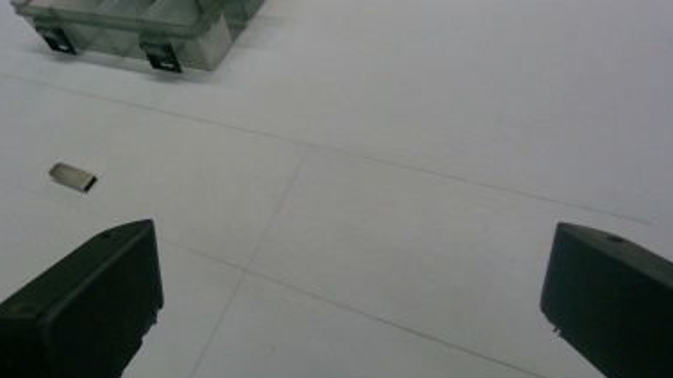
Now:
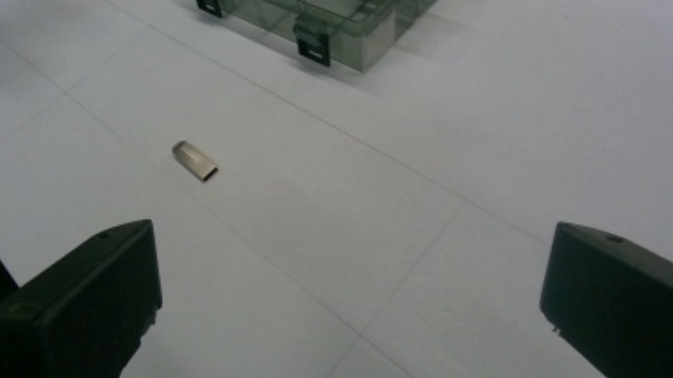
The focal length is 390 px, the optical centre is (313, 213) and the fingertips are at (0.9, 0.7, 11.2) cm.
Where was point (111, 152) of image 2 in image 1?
out of view
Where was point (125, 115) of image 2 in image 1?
out of view
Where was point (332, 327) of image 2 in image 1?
[221, 272]
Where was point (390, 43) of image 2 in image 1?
[229, 44]
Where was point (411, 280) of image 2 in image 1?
[279, 216]
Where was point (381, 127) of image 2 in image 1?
[234, 109]
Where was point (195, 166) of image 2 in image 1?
[74, 181]
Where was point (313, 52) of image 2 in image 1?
[164, 64]
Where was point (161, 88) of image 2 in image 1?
[27, 125]
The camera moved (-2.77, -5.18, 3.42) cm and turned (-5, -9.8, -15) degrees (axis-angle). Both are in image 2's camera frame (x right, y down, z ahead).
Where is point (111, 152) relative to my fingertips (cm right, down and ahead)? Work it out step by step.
Same point in image 1: out of view, so can't triangulate
Estimated depth ≈ 27.5 cm
Right of the camera ≈ -14.4 cm
Down from the camera ≈ -4.3 cm
Offset = (right, down, depth) - fingertips = (-14.4, -4.3, 27.5) - (0.9, 0.7, 11.2) = (-15.3, -5.0, 16.3) cm
Would the fingertips close on that exact spot? no
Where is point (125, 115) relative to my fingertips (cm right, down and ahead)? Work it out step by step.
Same point in image 1: out of view, so can't triangulate
Estimated depth ≈ 29.0 cm
Right of the camera ≈ -14.1 cm
Down from the camera ≈ -7.4 cm
Offset = (right, down, depth) - fingertips = (-14.1, -7.4, 29.0) - (0.9, 0.7, 11.2) = (-15.0, -8.1, 17.8) cm
Would the fingertips close on that exact spot? no
